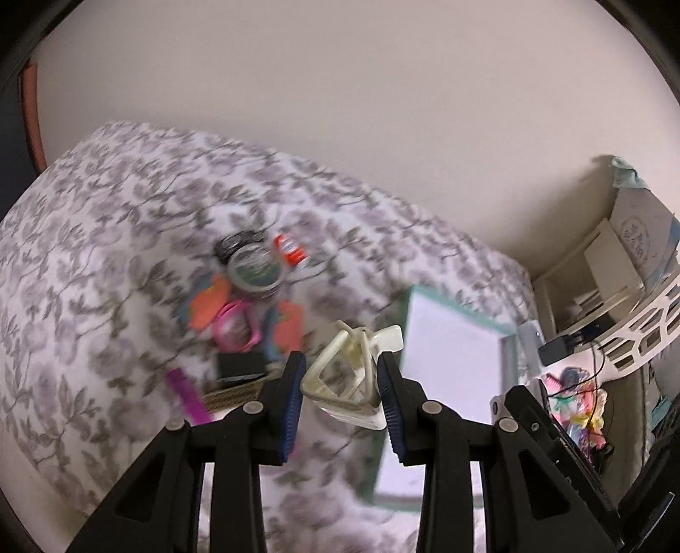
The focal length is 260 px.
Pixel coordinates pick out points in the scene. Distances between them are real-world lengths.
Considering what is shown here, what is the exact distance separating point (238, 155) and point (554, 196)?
69.4 centimetres

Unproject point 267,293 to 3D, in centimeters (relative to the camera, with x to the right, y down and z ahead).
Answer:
(-8.1, 0.1, 28.9)

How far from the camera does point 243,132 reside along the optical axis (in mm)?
466

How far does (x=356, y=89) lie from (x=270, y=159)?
215 millimetres

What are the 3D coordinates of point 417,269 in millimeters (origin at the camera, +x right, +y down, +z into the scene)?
(130, -38, 420)

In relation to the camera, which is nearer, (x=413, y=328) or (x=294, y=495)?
(x=294, y=495)

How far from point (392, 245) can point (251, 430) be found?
15.63 inches

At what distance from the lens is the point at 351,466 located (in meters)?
0.240

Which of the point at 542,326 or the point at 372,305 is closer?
the point at 372,305

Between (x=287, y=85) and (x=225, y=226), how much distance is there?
0.310 m

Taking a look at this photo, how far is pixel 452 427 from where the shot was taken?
0.067 meters

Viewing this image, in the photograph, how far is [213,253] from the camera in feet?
1.047

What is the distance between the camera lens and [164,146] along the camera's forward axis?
1.310 feet

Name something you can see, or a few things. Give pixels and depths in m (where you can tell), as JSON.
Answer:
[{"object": "red-and-white tube", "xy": [291, 251], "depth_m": 0.336}, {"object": "bed cover", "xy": [106, 255]}, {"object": "white lattice basket", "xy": [638, 328]}, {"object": "black charger", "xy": [557, 349], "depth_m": 0.345}]

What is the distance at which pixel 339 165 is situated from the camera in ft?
1.625

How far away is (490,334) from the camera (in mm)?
398

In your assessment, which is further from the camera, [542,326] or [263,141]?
[542,326]

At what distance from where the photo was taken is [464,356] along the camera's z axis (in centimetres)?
35.8
